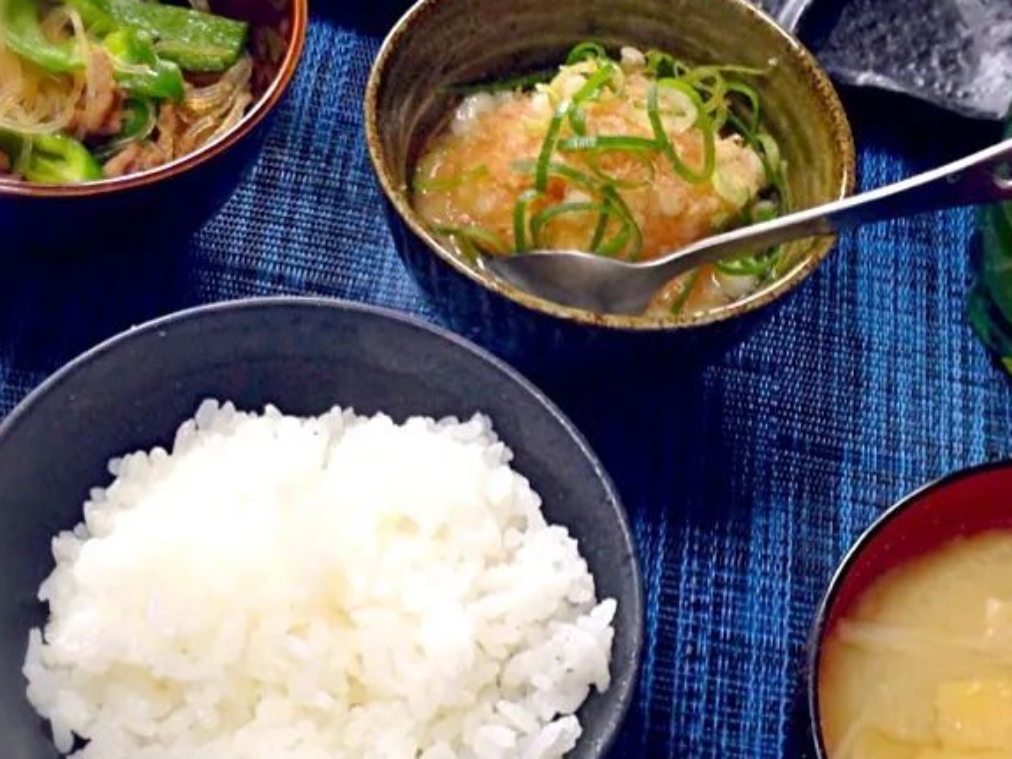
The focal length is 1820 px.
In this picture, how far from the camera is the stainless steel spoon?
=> 0.349 meters
